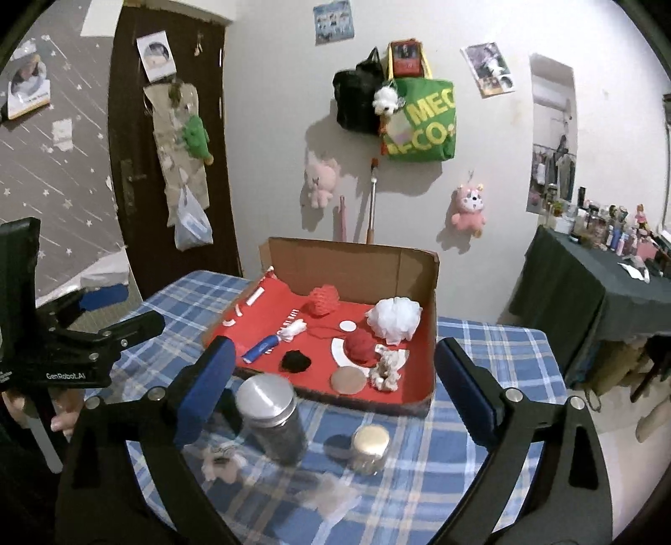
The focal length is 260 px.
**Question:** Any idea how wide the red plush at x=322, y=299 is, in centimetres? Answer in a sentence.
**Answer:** The breadth of the red plush at x=322, y=299 is about 7 cm.

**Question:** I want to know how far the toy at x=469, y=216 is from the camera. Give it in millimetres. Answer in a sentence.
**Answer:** Looking through the camera, the toy at x=469, y=216 is about 1073 mm away.

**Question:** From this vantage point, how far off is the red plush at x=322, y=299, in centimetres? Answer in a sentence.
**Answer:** In this image, the depth of the red plush at x=322, y=299 is roughly 49 cm.

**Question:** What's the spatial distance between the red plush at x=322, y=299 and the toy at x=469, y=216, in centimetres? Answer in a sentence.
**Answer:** The red plush at x=322, y=299 and the toy at x=469, y=216 sit about 92 cm from each other.

